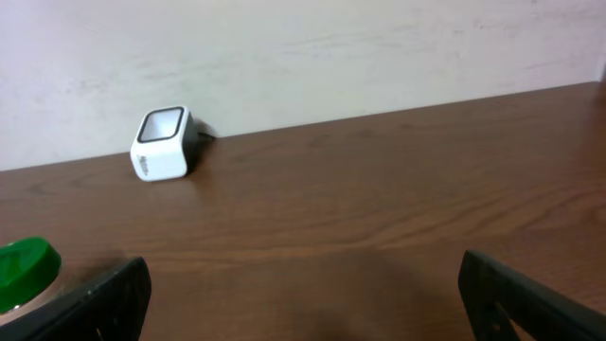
Width-wise, the scanner comes in at 116 millimetres.
The distance separating the tub located at (24, 265) and the scanner located at (163, 142) is roughly 263 millimetres.
The tub appears at a camera distance of 248 millimetres.
